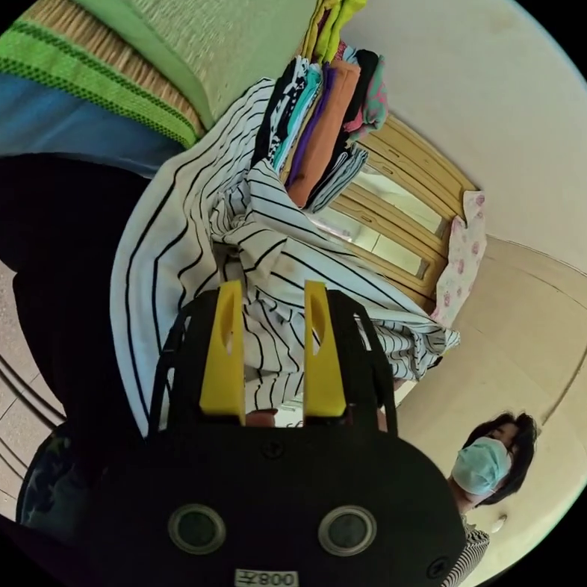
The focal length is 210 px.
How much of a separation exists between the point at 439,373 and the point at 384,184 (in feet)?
7.748

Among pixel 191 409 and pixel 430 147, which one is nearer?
pixel 191 409

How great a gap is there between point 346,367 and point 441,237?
1.877 metres

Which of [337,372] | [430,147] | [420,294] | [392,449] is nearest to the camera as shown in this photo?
[392,449]

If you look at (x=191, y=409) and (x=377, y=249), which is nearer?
(x=191, y=409)

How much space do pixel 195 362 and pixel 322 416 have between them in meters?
0.050

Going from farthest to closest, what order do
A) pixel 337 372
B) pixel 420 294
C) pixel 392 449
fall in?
pixel 420 294
pixel 337 372
pixel 392 449

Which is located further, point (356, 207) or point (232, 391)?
point (356, 207)

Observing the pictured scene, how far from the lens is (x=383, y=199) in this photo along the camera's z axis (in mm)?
1313

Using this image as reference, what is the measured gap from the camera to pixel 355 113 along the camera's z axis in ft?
2.303

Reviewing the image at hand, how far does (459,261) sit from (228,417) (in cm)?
202.2

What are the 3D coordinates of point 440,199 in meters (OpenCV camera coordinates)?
(1.130, -0.698, 1.285)

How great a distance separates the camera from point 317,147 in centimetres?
41.2

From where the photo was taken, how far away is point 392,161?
1151 millimetres

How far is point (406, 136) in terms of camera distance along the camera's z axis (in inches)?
43.32

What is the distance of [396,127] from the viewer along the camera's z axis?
1.076 meters

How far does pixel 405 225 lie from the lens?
1370mm

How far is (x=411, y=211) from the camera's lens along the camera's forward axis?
54.39 inches

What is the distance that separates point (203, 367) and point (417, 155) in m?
1.727

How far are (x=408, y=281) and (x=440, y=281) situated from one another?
0.284 metres

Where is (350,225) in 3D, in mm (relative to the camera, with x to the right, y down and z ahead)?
(395, -462, 1373)

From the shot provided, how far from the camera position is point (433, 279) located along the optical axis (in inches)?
62.56

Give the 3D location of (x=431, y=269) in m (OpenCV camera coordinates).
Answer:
(1.151, -0.196, 1.550)
